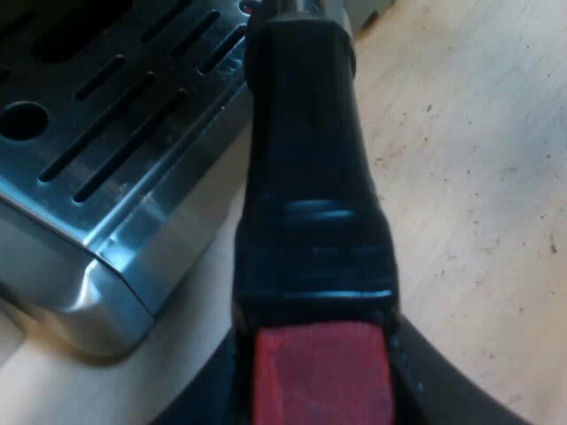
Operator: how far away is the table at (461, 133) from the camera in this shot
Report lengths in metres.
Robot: Approximately 0.312 metres
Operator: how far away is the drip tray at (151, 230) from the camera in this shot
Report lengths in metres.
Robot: Approximately 0.202 metres
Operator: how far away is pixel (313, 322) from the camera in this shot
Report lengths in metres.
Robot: Approximately 0.083 metres
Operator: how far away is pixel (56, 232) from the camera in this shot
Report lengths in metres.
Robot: Approximately 0.192 metres
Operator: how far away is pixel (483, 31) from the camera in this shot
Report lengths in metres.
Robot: Approximately 0.359 metres
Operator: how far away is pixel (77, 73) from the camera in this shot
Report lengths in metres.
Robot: Approximately 0.228 metres
